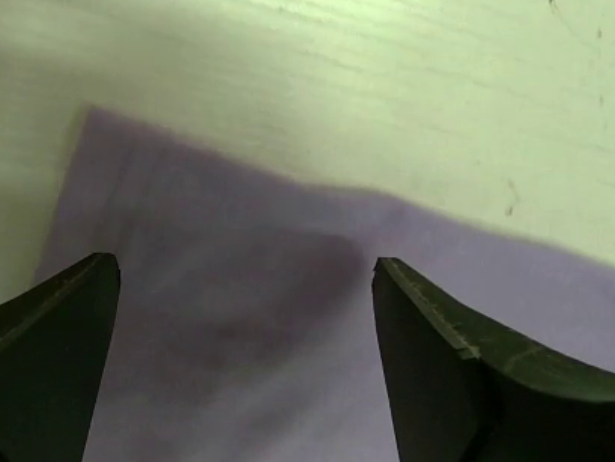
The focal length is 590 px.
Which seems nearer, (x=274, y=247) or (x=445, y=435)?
(x=445, y=435)

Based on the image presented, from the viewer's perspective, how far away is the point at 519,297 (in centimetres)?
19.0

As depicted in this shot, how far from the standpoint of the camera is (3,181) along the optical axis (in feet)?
0.454

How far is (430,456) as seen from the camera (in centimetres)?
10.2

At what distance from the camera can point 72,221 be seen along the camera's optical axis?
147mm

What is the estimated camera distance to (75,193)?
14.4 cm

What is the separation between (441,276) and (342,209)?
40mm

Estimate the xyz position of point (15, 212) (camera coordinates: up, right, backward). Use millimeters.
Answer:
(4, -73, -142)

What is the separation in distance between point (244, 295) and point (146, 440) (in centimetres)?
5.7

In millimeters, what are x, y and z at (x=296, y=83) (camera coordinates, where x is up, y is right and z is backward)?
(37, -3, -146)

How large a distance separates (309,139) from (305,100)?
10 mm

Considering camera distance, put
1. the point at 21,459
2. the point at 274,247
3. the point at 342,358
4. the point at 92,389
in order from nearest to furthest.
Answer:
the point at 21,459 < the point at 92,389 < the point at 274,247 < the point at 342,358

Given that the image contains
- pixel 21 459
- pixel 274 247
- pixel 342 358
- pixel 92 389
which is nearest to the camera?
pixel 21 459

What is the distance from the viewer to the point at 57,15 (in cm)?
12.6

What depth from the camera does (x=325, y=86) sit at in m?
0.148

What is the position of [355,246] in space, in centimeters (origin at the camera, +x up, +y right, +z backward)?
(-0.4, 1.3, -16.9)

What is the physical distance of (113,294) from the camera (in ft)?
0.478

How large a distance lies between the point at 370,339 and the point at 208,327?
0.050 metres

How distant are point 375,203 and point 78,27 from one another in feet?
0.290

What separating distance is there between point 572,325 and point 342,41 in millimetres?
122

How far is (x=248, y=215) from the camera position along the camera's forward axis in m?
0.157

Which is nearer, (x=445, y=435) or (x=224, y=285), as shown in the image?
(x=445, y=435)

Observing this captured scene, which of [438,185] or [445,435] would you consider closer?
[445,435]
